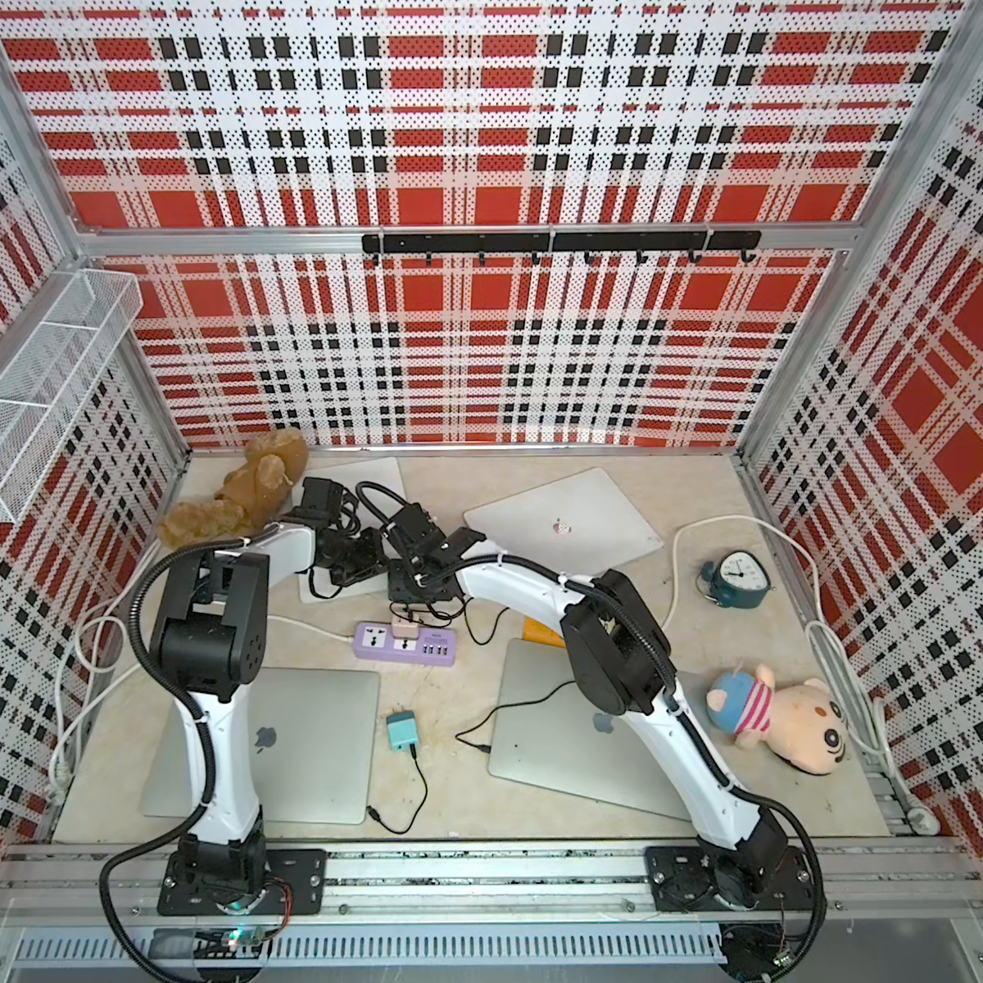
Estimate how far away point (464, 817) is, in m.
0.81
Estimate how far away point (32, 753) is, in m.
0.83
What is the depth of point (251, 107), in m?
0.79
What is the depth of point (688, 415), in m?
1.23
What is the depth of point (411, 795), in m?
0.82
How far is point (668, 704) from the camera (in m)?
0.63
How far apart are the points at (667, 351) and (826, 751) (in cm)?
69.4
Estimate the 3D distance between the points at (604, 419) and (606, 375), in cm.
12.5
